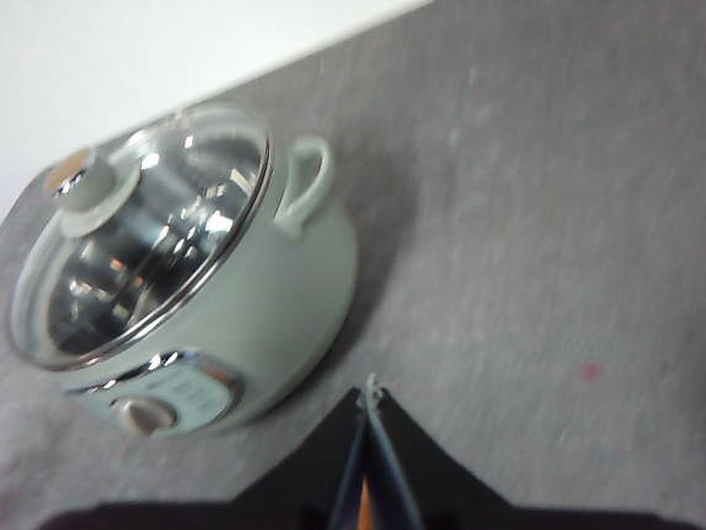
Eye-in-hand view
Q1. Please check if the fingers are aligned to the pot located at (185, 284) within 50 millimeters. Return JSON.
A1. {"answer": false}

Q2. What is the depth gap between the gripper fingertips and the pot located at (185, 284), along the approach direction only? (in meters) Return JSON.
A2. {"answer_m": 0.186}

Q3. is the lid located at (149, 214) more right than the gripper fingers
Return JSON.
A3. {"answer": false}

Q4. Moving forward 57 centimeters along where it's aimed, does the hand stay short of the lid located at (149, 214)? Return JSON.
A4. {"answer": false}

